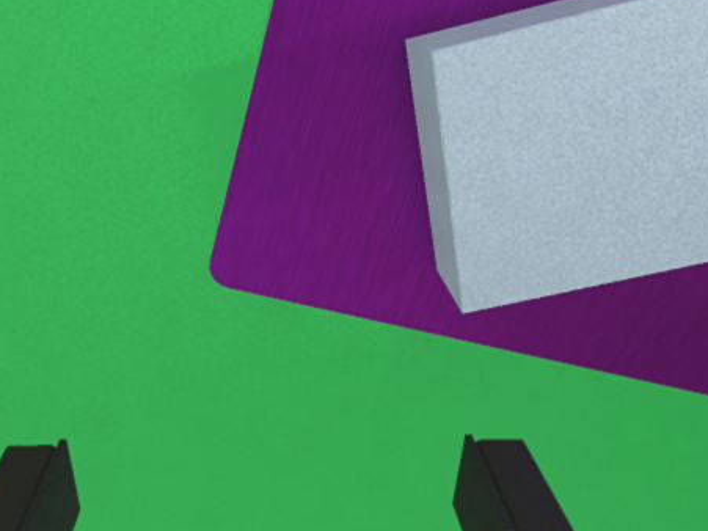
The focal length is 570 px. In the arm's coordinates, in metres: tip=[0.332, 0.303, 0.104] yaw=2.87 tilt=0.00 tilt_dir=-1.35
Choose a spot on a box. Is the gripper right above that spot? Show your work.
Box: at (570, 140)
Where the gripper would land: (265, 186)
Gap right in the picture ≈ 0.123 m
Gap up in the picture ≈ 0.034 m
Picture right, in the arm's axes = (cos(yaw), sin(yaw)) = (cos(2.87), sin(2.87)) = (-0.963, 0.268)
Picture up, in the arm's axes = (-sin(yaw), cos(yaw)) = (-0.268, -0.963)
Move = gap right × picture right + gap up × picture up = 0.123 × (-0.963, 0.268) + 0.034 × (-0.268, -0.963) = (-0.128, 0.000) m
Target = tip + move = (0.332, 0.303) + (-0.128, 0.000) = (0.204, 0.303) m
Length of the move = √((-0.128)² + 0.000²) = 0.128 m
Lined up (within 0.02 m)? 0.128 ≥ 0.02, so no
